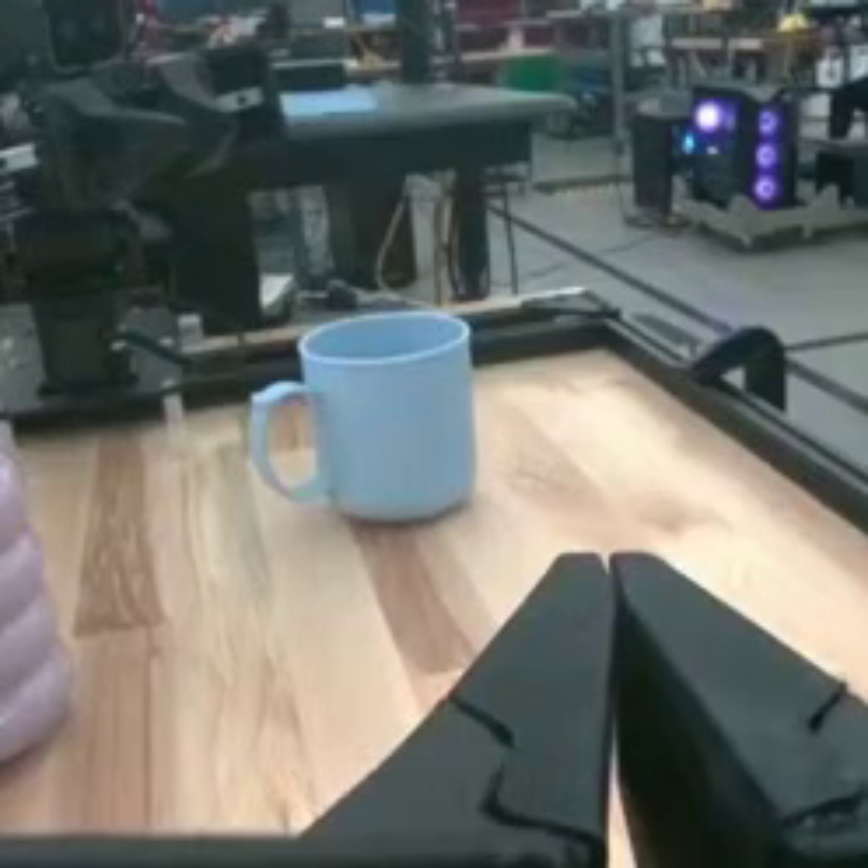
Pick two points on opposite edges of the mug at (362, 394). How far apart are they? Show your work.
Actual size ≈ 10.9 cm
Endpoints: (362, 320), (362, 519)
Size in pixels = 519 - 320 = 199 px
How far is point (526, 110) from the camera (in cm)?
123.0
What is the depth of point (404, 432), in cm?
55.4
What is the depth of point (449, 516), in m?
0.589
